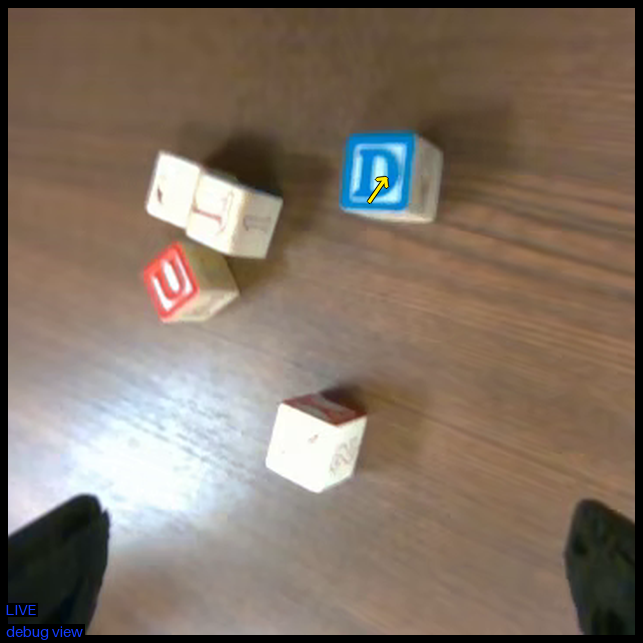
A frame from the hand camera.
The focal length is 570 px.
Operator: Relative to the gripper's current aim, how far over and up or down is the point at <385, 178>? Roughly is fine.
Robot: That's 2 cm to the right and 3 cm up.
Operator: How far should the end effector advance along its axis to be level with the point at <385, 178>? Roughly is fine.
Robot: I'd say 15 cm.
